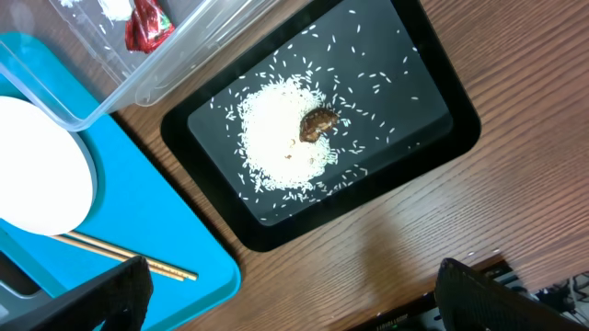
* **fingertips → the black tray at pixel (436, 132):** 26.7 centimetres.
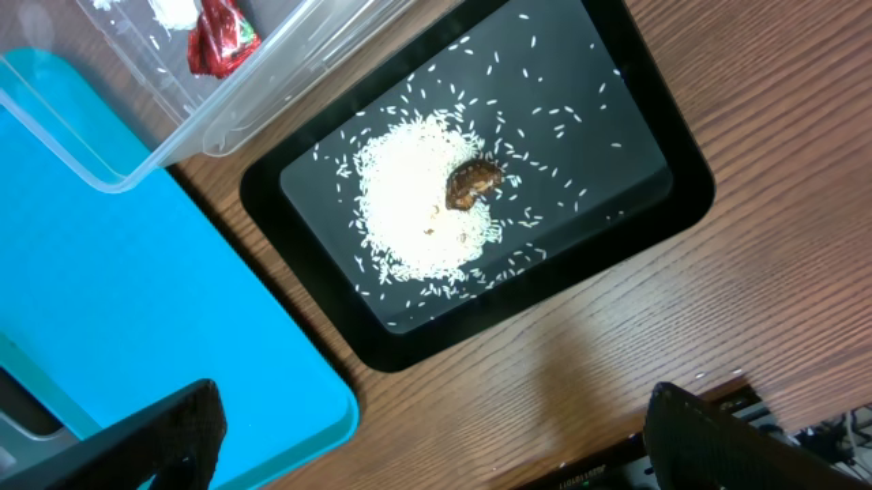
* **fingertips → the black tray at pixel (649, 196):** 26.7 centimetres.
